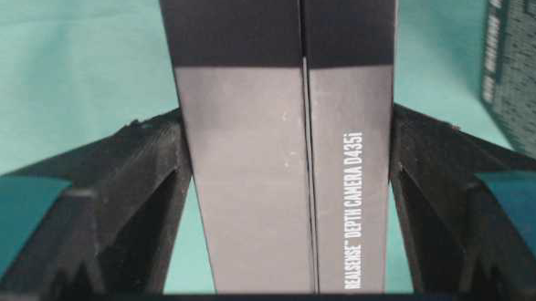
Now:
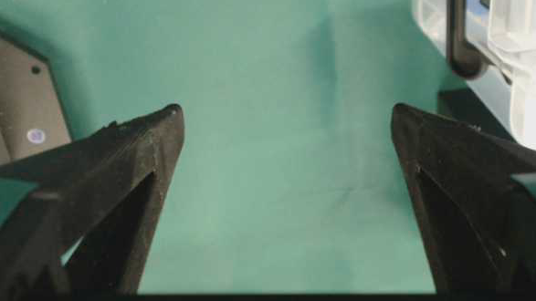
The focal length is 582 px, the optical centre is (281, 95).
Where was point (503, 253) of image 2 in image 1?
on the gripper
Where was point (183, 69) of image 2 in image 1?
out of view
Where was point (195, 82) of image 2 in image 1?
out of view
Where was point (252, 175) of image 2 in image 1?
out of view
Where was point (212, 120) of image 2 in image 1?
out of view
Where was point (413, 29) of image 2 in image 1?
out of view
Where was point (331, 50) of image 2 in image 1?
out of view
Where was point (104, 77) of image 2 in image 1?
out of view
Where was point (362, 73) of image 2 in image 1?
out of view
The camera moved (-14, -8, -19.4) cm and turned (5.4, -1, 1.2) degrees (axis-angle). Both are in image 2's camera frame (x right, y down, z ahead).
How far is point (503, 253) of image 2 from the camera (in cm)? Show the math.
Match in image 1: it moves with the camera, so can't triangulate
Depth by eye ≈ 9.4 cm
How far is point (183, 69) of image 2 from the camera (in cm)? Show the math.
Match in image 1: out of view, so can't triangulate
Depth by eye ≈ 38.8 cm
